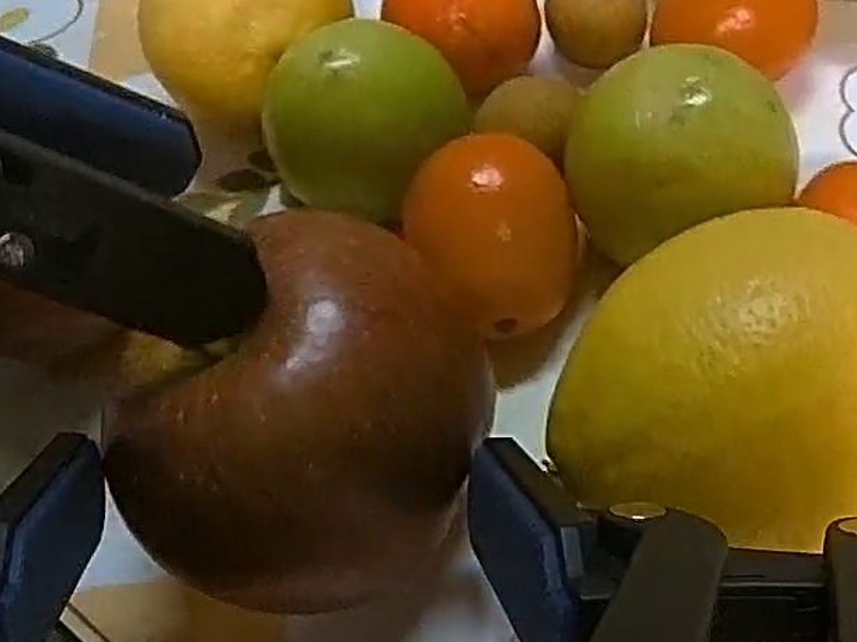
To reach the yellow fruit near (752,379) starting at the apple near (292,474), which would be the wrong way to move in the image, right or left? Left.
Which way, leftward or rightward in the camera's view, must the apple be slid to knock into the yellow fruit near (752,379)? Rightward.
